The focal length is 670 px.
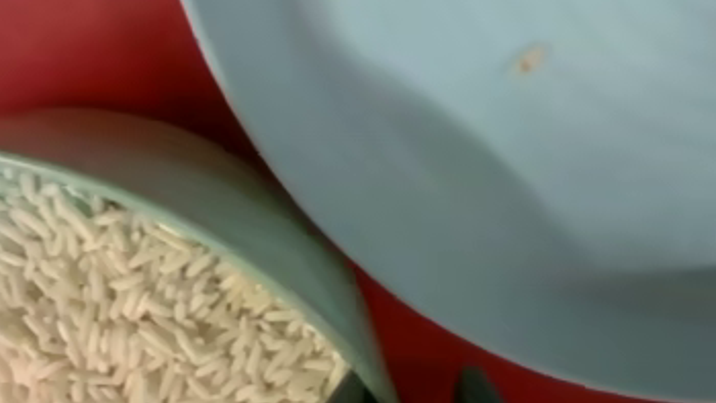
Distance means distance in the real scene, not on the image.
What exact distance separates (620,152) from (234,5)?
6.7 cm

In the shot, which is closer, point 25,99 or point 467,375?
point 467,375

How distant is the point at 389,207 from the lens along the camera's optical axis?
107 mm

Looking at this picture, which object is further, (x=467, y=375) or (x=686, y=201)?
(x=686, y=201)

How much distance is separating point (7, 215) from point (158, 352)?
0.033 m

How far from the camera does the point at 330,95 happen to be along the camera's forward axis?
102mm

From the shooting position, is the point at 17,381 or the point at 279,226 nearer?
the point at 279,226

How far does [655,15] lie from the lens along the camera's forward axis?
9.9 cm

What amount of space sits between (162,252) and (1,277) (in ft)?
0.090

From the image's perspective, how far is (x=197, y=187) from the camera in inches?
3.70

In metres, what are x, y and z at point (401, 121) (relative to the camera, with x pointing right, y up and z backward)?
(0.007, 0.013, -0.106)

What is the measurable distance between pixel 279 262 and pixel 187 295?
1.22 inches

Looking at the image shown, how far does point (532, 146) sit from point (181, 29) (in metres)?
0.061

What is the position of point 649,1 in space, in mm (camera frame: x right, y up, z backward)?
(46, 31, -99)

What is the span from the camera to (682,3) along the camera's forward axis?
0.323 ft

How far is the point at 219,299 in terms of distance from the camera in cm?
11.5

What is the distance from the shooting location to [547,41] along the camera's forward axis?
4.03 inches

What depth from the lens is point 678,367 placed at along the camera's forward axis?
0.108 m

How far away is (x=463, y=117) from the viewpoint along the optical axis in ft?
0.352

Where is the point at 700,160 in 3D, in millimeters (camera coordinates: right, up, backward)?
(59, 7, -109)

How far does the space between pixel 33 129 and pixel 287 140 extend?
36 millimetres
